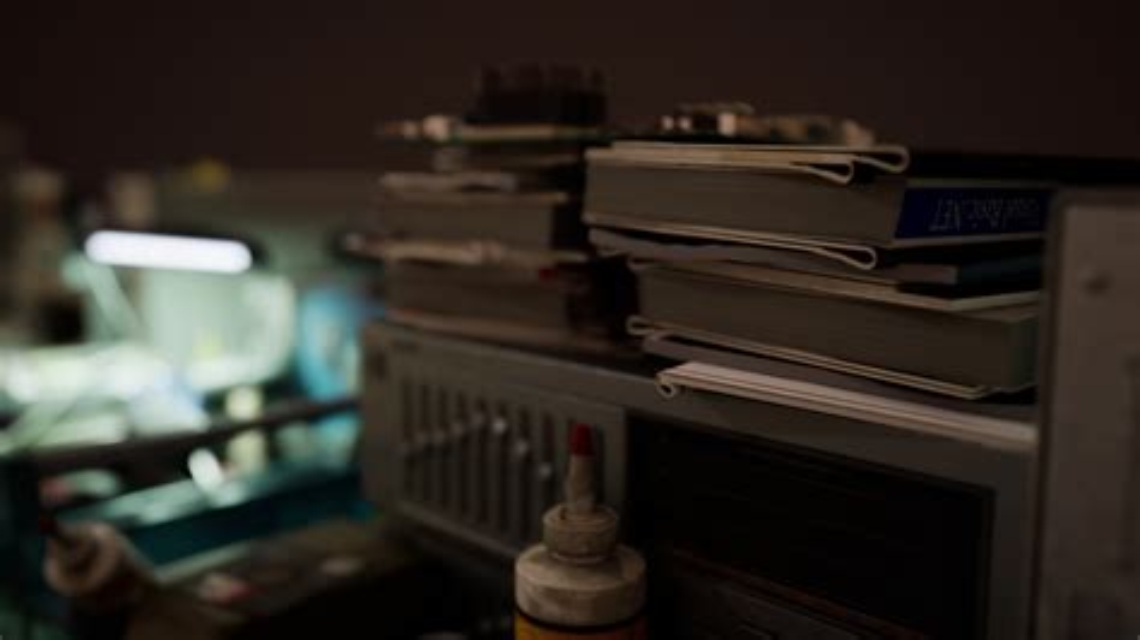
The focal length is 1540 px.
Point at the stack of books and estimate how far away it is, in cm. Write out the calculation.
Pixel: (830, 256)
Opposite edges: (585, 217), (1037, 285)
Size in pixels = √((1037 − 585)² + (285 − 217)²) = 457 px
Real size ≈ 26.0 cm
Depth = focal length × real size / size in pixels = 1540 × 26.0 / 457 = 87.6 cm
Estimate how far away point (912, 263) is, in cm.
84.2
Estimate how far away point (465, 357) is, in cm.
107.4
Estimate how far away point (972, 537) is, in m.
0.812
